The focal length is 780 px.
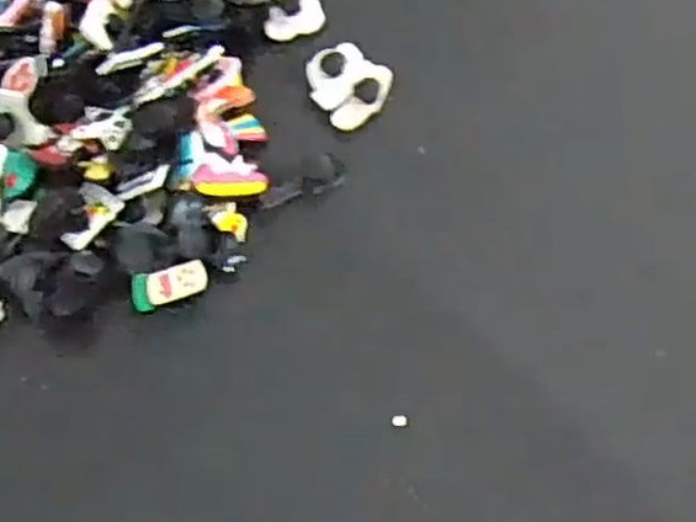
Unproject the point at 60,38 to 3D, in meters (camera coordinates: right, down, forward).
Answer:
(-0.120, -0.094, 0.346)

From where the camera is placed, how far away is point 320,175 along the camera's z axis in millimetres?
314

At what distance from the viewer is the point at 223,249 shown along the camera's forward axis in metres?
0.305

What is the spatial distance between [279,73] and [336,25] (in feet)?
0.115

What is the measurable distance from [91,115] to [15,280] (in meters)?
0.070

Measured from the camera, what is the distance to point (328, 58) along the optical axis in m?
0.329

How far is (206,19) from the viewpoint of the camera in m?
0.339

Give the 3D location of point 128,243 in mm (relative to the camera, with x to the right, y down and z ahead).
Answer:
(-83, -7, 313)

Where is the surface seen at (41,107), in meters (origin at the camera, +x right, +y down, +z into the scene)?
(-0.120, -0.061, 0.326)

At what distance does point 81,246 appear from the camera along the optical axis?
12.21 inches

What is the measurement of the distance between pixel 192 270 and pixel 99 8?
0.132 m

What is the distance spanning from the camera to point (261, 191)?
12.42 inches

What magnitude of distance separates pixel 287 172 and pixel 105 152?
7.0 centimetres

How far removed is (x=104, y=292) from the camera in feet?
1.010

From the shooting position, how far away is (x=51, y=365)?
12.16 inches

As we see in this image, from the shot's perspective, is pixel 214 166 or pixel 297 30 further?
pixel 297 30

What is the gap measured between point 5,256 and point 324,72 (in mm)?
144

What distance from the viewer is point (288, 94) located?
0.334 m

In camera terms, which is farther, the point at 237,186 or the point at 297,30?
the point at 297,30

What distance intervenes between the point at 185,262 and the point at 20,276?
0.063 metres
